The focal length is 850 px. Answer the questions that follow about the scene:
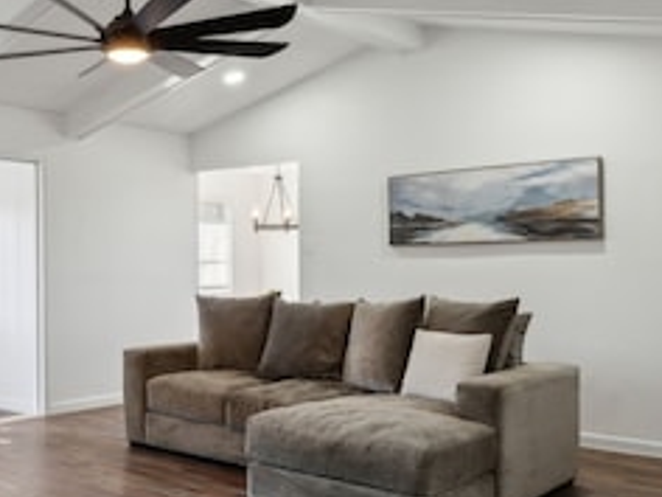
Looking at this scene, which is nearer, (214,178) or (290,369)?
(290,369)

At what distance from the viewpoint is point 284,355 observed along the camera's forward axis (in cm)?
558

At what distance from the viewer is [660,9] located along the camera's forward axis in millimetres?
4372

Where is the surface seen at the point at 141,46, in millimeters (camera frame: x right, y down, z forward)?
(-865, -918, 3788)

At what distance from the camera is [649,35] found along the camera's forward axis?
5.77 meters

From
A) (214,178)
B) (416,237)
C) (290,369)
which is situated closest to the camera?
(290,369)

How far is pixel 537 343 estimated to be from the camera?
630 cm

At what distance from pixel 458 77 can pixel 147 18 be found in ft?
10.8

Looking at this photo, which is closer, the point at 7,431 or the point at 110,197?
the point at 7,431

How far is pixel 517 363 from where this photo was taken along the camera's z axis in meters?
5.11

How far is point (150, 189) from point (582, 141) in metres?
3.67

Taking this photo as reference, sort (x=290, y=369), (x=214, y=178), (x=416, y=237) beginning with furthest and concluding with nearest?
1. (x=214, y=178)
2. (x=416, y=237)
3. (x=290, y=369)

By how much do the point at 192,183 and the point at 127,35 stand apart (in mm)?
4540

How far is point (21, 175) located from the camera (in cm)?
697

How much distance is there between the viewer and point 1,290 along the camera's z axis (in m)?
7.19

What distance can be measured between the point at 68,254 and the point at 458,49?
11.3 feet

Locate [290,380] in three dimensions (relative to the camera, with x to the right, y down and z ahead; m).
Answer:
(-0.28, 0.84, 5.47)

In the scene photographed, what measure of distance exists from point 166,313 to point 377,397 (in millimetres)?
3630

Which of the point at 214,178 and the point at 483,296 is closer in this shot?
the point at 483,296

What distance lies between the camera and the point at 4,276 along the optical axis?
7.16 m

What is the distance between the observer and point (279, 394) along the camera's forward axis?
504 centimetres

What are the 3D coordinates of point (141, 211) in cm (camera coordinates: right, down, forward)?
(-176, -34, 767)

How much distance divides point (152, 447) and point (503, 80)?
3.50 meters
